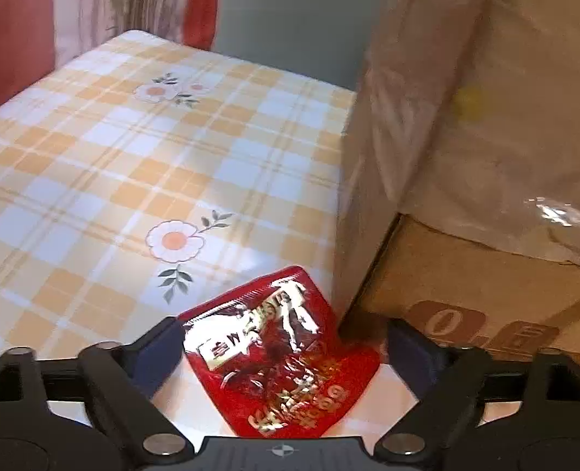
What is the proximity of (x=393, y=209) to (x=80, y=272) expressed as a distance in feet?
0.501

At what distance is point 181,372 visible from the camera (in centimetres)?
16.3

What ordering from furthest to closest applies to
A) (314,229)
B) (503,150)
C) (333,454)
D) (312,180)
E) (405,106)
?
(312,180), (314,229), (405,106), (503,150), (333,454)

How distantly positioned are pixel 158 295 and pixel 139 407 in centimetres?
12.3

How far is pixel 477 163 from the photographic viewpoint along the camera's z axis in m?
0.104

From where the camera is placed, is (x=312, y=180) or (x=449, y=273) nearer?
(x=449, y=273)

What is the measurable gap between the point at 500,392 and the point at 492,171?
0.060 metres

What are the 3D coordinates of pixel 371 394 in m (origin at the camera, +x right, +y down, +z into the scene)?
(0.037, 0.073, 0.174)

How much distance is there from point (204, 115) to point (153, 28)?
327mm

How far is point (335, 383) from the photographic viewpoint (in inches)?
6.34

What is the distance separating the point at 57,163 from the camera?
0.778 ft

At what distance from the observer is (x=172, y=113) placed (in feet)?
1.002

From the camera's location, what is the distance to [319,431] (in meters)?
0.149

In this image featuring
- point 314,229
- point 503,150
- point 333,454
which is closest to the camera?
point 333,454

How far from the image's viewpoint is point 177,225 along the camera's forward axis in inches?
8.77

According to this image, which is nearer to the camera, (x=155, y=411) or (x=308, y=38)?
(x=155, y=411)

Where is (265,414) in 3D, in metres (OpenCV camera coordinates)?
(-0.010, 0.073, 0.154)

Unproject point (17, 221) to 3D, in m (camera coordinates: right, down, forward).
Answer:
(-0.157, -0.007, 0.196)

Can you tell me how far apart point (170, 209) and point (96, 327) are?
0.287 feet

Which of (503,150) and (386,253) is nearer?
(503,150)

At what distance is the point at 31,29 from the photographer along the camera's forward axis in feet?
1.014

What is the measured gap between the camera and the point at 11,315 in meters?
0.158

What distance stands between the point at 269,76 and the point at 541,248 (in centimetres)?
34.1
